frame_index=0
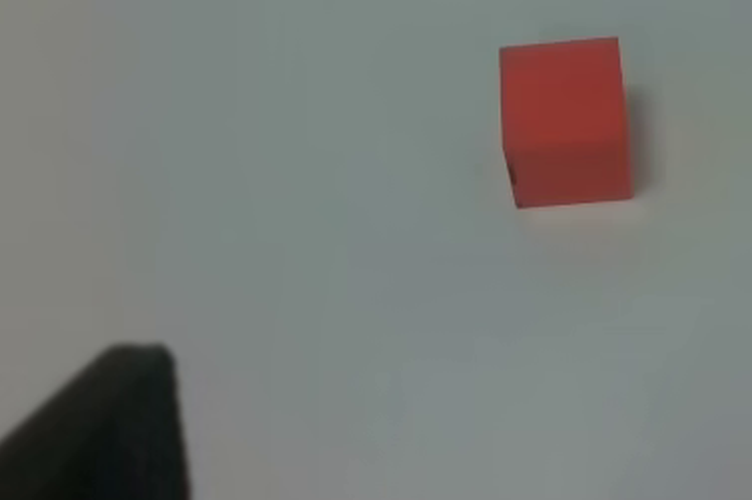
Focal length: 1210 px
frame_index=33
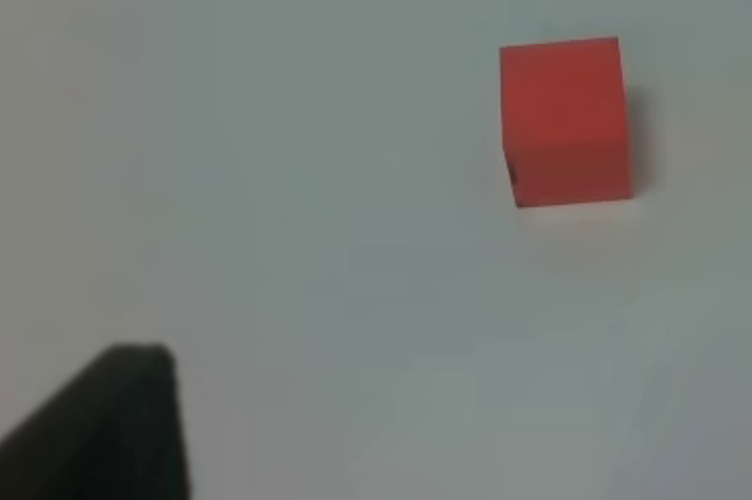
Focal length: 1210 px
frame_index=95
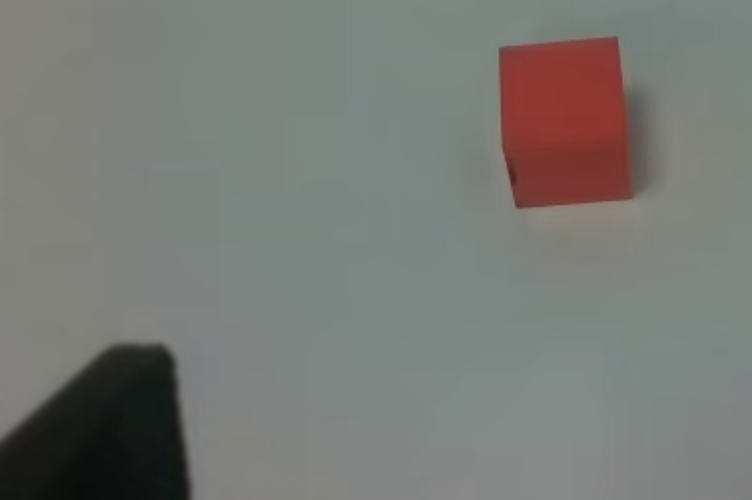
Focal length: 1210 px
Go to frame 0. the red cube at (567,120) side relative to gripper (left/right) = right
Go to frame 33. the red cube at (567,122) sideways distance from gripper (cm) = right 3
